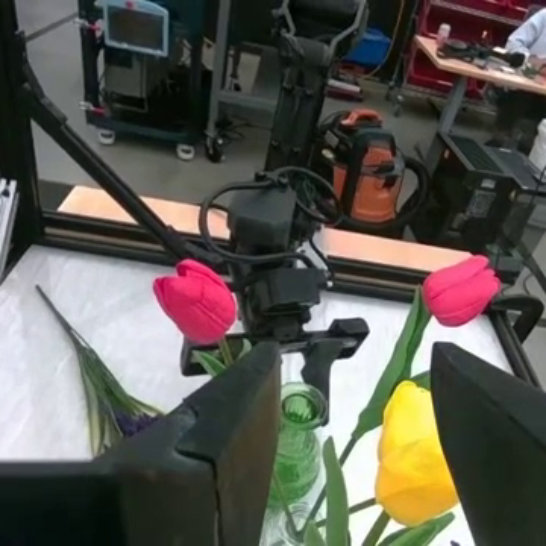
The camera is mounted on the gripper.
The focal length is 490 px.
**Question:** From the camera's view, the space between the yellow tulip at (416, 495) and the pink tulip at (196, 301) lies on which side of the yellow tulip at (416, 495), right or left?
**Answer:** left

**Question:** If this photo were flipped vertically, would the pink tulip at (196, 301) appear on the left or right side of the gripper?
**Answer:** left

